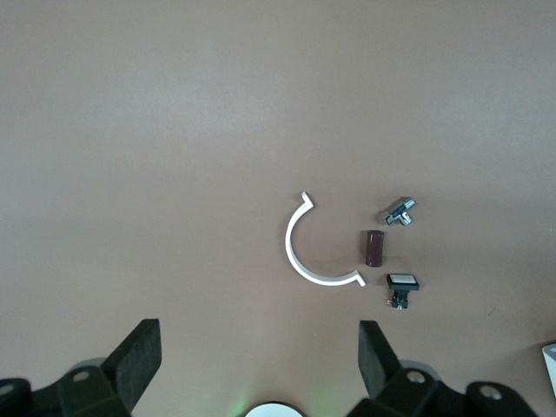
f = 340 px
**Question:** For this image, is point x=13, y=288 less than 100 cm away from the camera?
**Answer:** yes

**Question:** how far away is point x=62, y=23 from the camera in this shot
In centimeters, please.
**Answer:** around 58.4 cm

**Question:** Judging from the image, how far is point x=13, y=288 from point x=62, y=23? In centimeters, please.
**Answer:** around 53.4 cm

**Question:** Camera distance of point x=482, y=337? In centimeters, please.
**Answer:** around 62.7 cm

